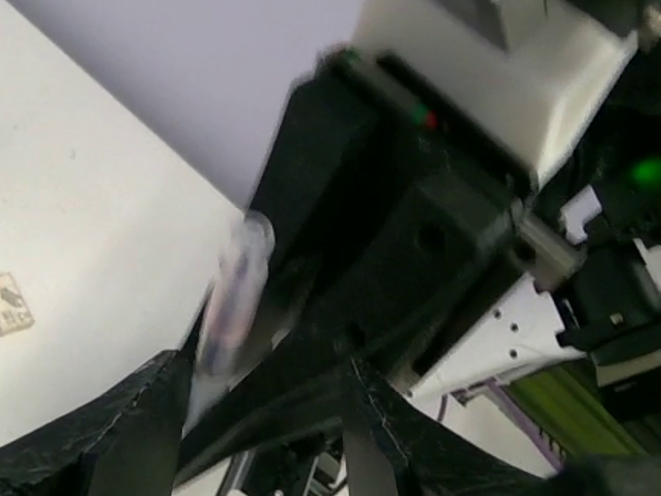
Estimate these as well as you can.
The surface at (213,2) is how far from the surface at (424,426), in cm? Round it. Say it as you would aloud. seventy centimetres
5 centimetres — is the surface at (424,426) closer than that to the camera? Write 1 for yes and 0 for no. 0
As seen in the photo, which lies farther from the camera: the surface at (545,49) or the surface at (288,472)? the surface at (288,472)
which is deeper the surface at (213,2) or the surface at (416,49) the surface at (213,2)
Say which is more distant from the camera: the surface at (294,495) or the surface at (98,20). the surface at (98,20)
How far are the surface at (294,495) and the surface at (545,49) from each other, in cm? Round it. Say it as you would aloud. fifty-nine centimetres
